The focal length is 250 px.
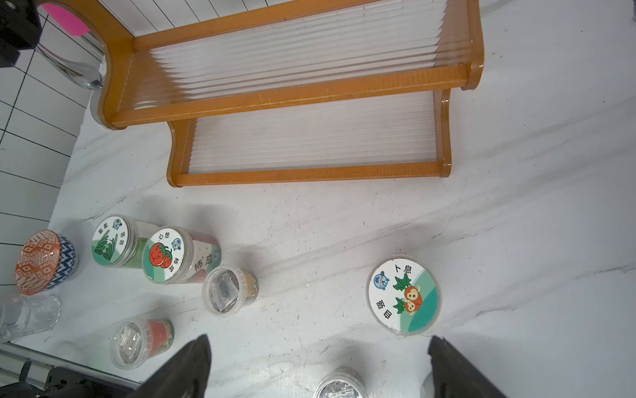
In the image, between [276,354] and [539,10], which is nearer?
[276,354]

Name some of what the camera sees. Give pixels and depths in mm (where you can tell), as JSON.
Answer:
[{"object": "shelf", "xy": [291, 95], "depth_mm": 310}, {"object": "clear glass", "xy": [16, 320]}, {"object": "patterned bowl", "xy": [43, 260], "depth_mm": 493}]

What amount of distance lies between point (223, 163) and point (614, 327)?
61.4cm

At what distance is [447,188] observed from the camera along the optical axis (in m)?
0.388

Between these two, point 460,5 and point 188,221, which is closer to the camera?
point 460,5

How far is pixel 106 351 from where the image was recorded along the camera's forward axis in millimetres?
459

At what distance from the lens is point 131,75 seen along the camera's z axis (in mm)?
404

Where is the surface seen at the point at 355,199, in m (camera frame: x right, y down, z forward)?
(0.062, 0.002, 0.419)

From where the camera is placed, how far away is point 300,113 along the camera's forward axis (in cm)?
48.9

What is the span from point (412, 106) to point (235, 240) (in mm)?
377

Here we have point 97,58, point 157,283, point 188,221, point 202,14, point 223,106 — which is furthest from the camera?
point 97,58

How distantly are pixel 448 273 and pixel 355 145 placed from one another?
0.237 meters

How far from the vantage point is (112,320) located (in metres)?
0.473

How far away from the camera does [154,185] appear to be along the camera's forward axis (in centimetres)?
53.5

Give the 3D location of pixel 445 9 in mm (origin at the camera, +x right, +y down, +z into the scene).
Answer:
(145, -198, 294)

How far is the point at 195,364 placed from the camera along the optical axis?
0.273ft

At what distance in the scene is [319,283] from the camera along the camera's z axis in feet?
1.304

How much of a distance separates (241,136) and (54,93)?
0.549m
